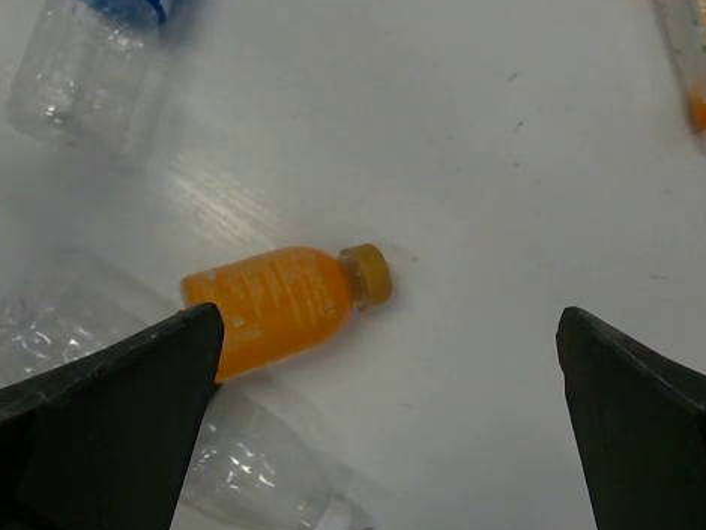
Sweeping a ruler's edge bottom-to-top across the picture, which object does it meet first, the small white cap near (x=331, y=529) or the tiny blue-capped bottle near (x=74, y=93)?
(1) the small white cap
(2) the tiny blue-capped bottle
-> 1
If this photo were rotated a quarter turn anticlockwise, which part would the tiny blue-capped bottle near (x=74, y=93) end up in, top or bottom?
(1) top
(2) bottom
-> 2
Would an arrow drawn from the gripper pointing toward the tiny blue-capped bottle near (x=74, y=93) aim to the left or right?
(1) right
(2) left
-> 2
After rotating the image 180 degrees, would the tiny blue-capped bottle near (x=74, y=93) be shown higher than the small white cap near (x=331, y=529)?
(1) no
(2) yes
-> 1
